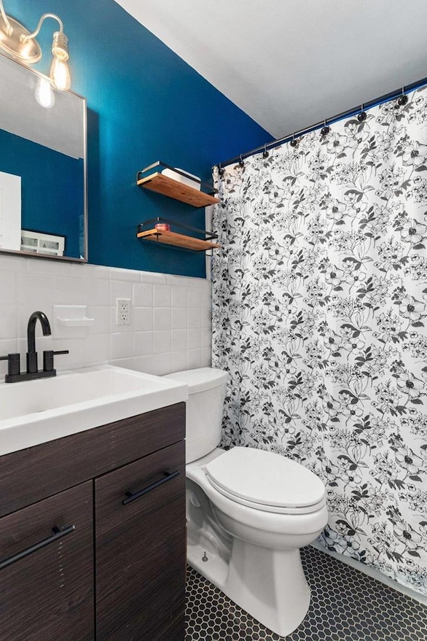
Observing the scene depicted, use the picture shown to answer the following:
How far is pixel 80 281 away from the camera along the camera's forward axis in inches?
50.4

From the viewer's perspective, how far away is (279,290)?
5.55 feet

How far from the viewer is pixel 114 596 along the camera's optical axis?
2.79 ft

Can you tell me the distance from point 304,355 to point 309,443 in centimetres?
43

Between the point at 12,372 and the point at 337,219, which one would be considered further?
the point at 337,219

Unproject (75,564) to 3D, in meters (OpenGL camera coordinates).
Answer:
(-0.32, -0.57, -0.76)

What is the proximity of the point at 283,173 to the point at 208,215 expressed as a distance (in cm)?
49

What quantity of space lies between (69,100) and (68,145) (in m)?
0.17

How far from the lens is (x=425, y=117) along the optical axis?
1262mm

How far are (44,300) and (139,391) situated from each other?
0.55m

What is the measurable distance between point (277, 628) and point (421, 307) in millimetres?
1297

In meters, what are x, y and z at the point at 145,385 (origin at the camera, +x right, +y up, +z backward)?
(-0.23, -0.22, -1.12)

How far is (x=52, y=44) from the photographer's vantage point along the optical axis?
3.87 ft

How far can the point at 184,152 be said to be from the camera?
175 cm

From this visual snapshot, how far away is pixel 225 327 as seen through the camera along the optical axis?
1.91 meters

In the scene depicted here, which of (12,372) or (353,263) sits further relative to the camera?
(353,263)

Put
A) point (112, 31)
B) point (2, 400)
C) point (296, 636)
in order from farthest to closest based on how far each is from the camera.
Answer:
point (112, 31) → point (296, 636) → point (2, 400)

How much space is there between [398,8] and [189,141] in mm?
1094

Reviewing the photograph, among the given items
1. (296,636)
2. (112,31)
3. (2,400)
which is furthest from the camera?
(112,31)

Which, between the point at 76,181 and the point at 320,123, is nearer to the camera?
the point at 76,181

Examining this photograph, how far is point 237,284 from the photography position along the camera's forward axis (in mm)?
1855

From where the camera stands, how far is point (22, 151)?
1114mm

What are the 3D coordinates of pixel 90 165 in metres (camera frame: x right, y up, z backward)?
(-0.51, 0.64, -1.33)
